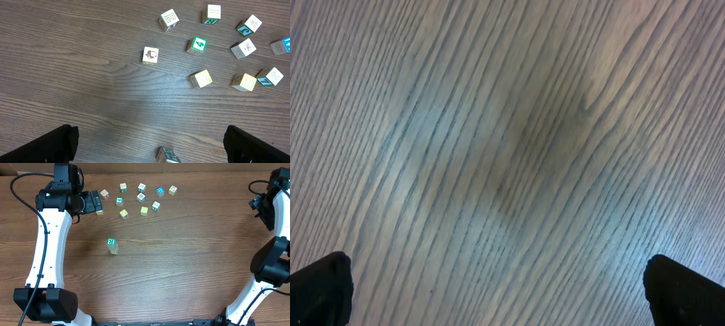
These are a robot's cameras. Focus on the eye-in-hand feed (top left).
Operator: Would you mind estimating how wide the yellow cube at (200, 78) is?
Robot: 0.04 m
